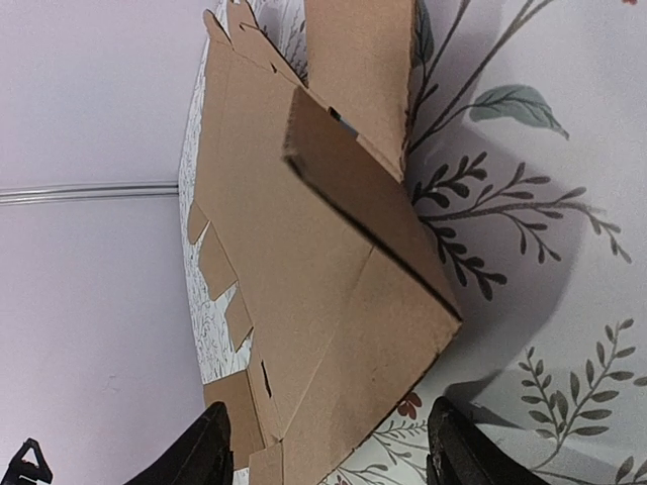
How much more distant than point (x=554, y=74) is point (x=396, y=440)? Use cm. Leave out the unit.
5.4
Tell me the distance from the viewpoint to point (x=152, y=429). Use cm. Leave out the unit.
59.8
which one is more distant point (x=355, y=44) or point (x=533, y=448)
point (x=355, y=44)
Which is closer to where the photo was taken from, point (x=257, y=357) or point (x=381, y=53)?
point (x=381, y=53)
